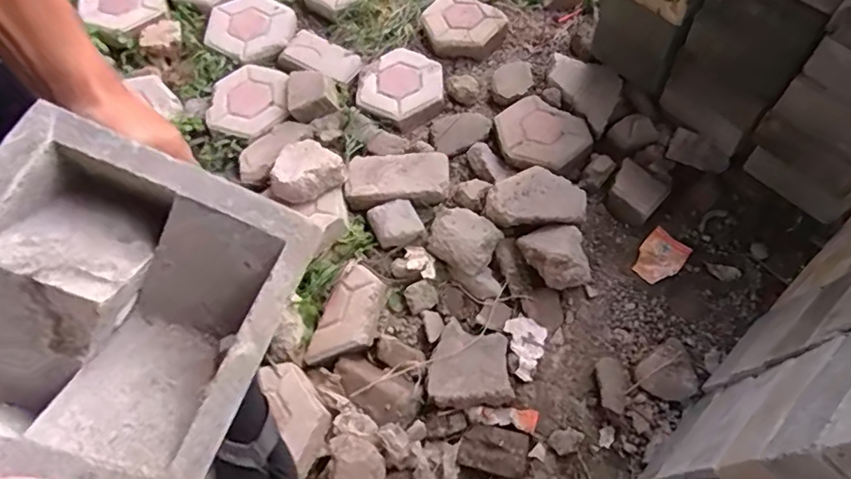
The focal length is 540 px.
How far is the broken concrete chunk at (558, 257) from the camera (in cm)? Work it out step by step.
Edge pixels: (546, 226), (562, 290)
True size ≈ 13.0 cm
Apparent size = √((562 − 546)² + (290 − 226)²) = 66 px
Distance = focal length × true size / apparent size = 540 × 13.0 / 66 = 106.4 cm
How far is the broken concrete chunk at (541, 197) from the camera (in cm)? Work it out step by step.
Edge pixels: (484, 202), (586, 196)
True size ≈ 21.0 cm
Apparent size = √((586 − 484)² + (202 − 196)²) = 102 px
Distance = focal length × true size / apparent size = 540 × 21.0 / 102 = 111.2 cm
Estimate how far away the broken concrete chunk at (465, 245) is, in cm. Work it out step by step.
Edge pixels: (430, 226), (492, 256)
True size ≈ 13.9 cm
Apparent size = √((492 − 430)² + (256 − 226)²) = 69 px
Distance = focal length × true size / apparent size = 540 × 13.9 / 69 = 108.8 cm
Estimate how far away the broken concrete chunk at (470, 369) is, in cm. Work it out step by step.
Edge pixels: (456, 320), (456, 409)
True size ≈ 16.3 cm
Apparent size = 409 − 320 = 89 px
Distance = focal length × true size / apparent size = 540 × 16.3 / 89 = 98.9 cm
